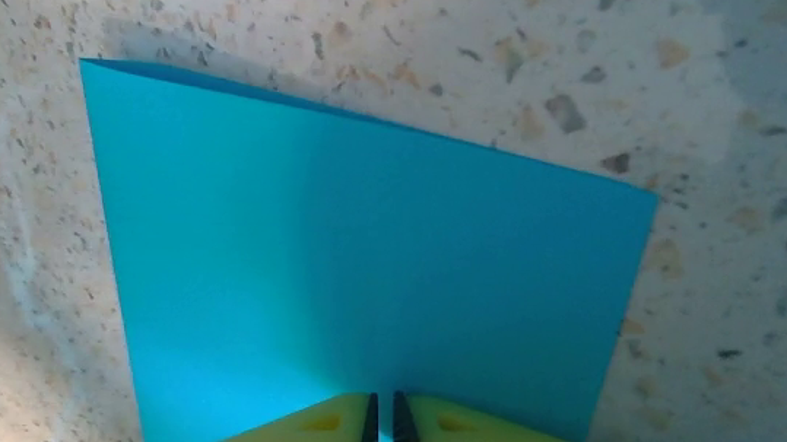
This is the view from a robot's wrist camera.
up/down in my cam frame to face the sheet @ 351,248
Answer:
up
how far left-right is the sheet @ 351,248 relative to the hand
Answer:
left by 0.6 cm
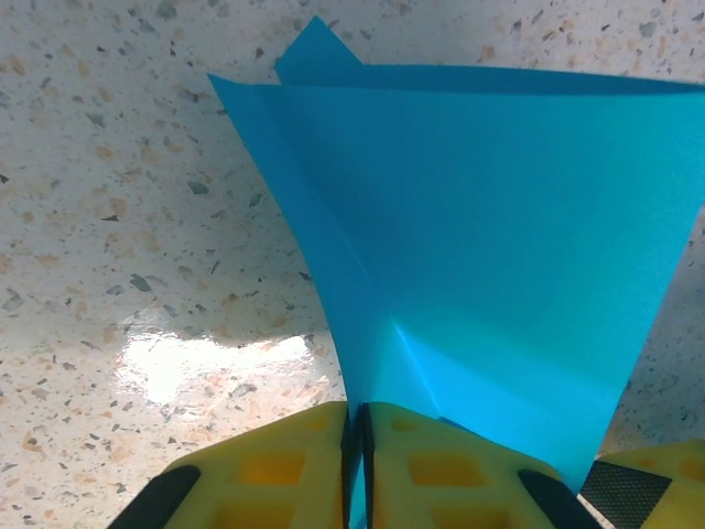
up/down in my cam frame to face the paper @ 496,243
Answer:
up
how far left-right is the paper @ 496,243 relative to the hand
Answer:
right by 3.3 cm
